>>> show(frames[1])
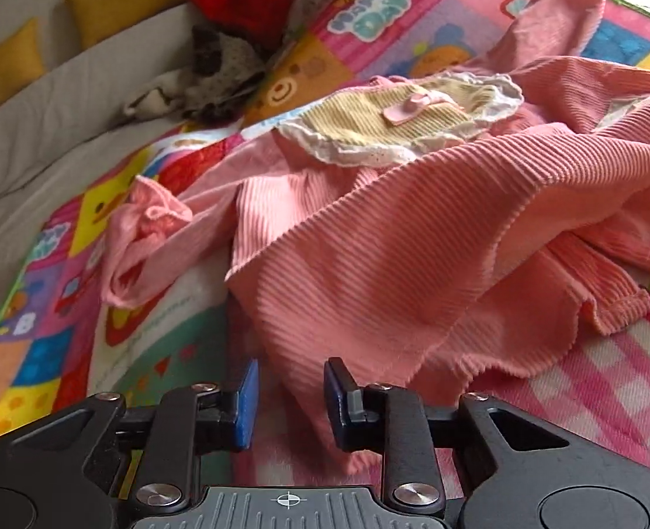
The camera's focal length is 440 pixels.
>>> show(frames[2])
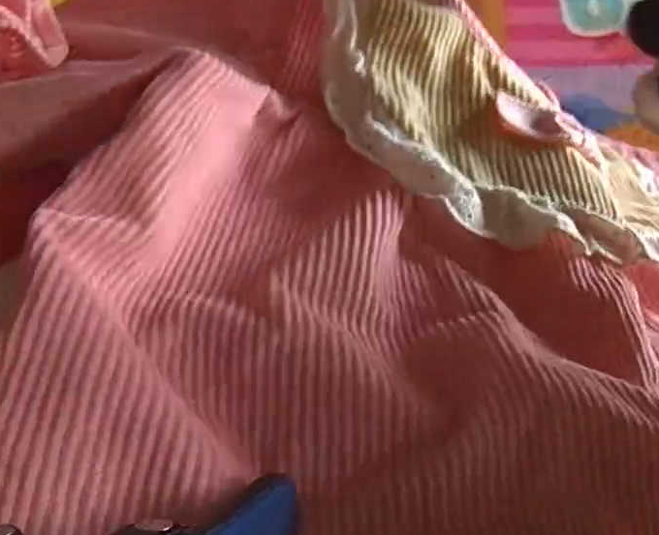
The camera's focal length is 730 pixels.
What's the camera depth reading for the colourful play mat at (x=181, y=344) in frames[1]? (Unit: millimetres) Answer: 261
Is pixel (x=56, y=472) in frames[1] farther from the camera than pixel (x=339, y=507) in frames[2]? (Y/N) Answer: N
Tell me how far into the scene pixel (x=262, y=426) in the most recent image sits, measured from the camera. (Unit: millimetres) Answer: 151
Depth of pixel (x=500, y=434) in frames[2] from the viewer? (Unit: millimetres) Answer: 150
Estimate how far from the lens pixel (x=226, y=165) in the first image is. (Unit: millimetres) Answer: 382
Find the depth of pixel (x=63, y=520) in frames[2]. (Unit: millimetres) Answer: 117
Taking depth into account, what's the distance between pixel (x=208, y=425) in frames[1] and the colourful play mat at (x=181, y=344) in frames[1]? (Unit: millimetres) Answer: 183
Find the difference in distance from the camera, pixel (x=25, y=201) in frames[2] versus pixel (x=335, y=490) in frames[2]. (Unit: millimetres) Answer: 83
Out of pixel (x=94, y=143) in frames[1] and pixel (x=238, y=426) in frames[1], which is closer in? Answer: pixel (x=238, y=426) in frames[1]
